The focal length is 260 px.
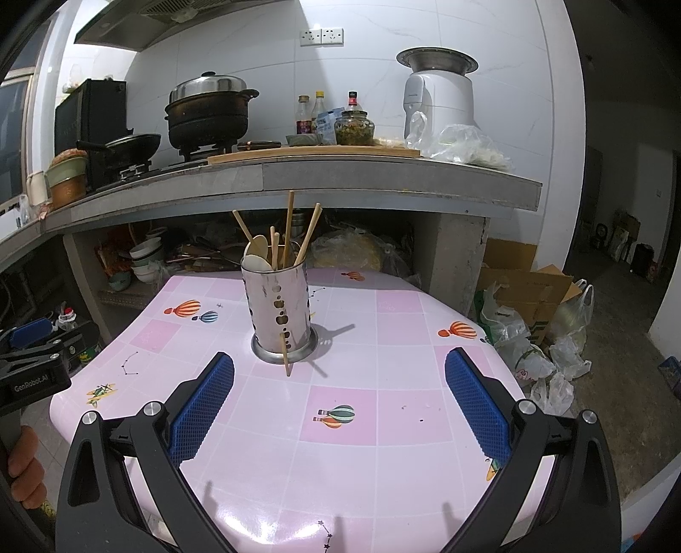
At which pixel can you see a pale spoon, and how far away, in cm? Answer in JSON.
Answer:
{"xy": [255, 263], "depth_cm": 35.1}

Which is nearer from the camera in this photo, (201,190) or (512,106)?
(201,190)

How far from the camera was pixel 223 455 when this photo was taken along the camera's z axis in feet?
0.847

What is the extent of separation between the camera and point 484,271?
30.13 inches

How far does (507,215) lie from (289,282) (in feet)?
1.756

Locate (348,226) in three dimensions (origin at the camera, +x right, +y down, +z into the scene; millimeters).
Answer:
(35, -168, 788)

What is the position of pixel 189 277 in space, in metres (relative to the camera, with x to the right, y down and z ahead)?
(-0.409, -0.009, 0.644)

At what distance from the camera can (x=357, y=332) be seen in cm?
49.0

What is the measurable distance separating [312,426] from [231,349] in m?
0.217

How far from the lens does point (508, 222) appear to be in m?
1.040

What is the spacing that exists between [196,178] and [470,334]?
0.676 metres

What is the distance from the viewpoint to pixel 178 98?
0.556 m

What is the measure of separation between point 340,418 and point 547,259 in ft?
4.658

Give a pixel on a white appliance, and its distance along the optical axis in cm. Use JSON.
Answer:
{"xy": [439, 98], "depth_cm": 61.5}

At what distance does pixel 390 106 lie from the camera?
86.5cm

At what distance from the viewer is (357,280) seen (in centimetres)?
65.9

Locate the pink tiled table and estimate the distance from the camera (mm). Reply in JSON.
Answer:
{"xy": [383, 340], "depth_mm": 466}

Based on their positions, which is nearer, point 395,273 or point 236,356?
point 236,356

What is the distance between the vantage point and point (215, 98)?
0.564 metres

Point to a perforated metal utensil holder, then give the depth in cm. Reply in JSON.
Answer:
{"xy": [279, 309], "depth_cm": 37.8}

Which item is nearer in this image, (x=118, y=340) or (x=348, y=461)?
(x=348, y=461)
